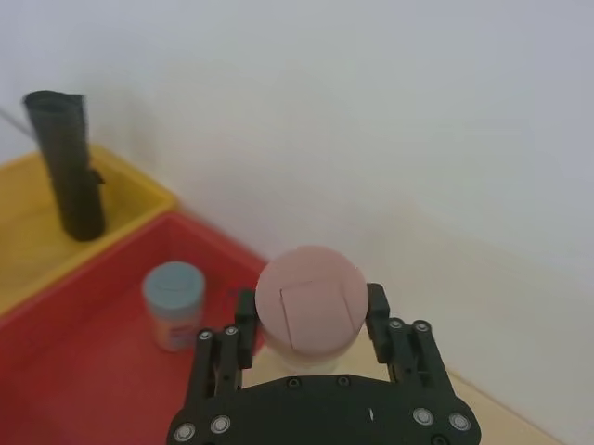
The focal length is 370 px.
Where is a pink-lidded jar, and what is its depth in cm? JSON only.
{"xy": [312, 297], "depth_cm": 16.0}
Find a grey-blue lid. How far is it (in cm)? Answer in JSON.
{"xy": [174, 285], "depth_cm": 30.4}
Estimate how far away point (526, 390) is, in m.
0.268
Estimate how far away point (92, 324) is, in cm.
34.6
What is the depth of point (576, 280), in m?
0.206
